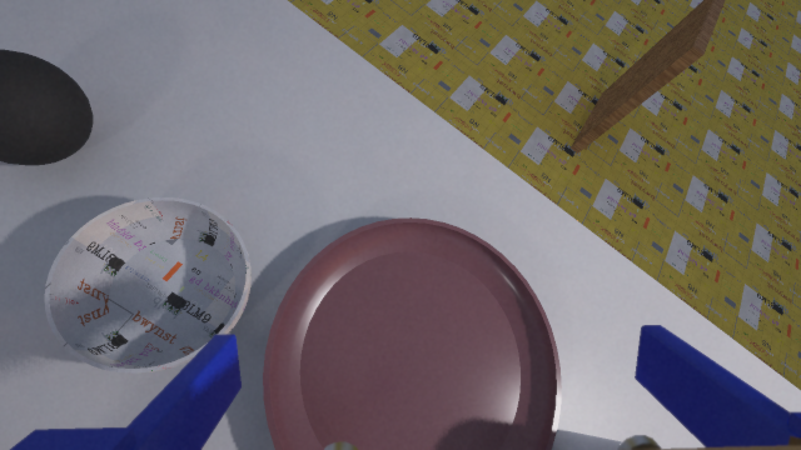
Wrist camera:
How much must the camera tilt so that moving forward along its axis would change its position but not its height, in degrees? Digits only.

64

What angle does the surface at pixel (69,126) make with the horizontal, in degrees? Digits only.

79

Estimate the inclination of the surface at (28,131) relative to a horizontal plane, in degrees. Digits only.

63

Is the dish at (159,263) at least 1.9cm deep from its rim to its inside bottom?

Yes

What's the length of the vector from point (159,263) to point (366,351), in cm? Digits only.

12.5

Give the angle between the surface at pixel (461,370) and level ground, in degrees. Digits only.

0

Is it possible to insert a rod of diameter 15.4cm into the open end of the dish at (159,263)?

No

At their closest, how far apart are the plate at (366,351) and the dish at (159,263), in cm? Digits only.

1.6

